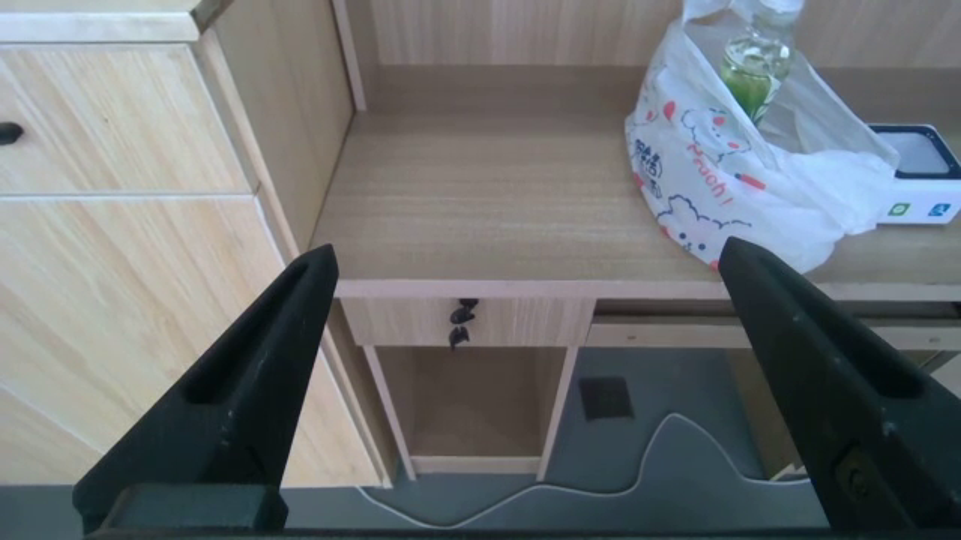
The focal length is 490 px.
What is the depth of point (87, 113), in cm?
34.9
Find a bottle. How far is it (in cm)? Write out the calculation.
Pixel: (759, 51)
Endpoints: (737, 37), (790, 68)
Apparent span = sqrt((790 - 737)**2 + (68 - 37)**2) = 61 px
True span ~ 5.8 cm
Depth = focal length * true span / apparent span = 490 * 5.8 / 61 = 46.6 cm
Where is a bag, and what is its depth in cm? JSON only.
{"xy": [783, 188], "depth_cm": 41.7}
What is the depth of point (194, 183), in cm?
39.5
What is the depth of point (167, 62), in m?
0.322
